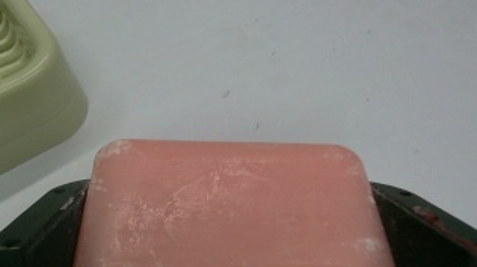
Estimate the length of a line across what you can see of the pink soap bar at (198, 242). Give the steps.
Physical span ≈ 7.2 cm
Edges: (79, 240), (388, 247)
Apparent span = √((388 - 79)² + (247 - 240)²) = 309 px
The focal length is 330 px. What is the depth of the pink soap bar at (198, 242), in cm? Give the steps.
Distance = focal length · physical span / apparent span = 330 · 7.2 / 309 = 7.7 cm
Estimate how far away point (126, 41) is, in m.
0.167
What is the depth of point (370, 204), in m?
0.081
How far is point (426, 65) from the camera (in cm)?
15.6
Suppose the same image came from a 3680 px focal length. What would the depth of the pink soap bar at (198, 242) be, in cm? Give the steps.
Distance = focal length · physical span / apparent span = 3680 · 7.2 / 309 = 85.7 cm
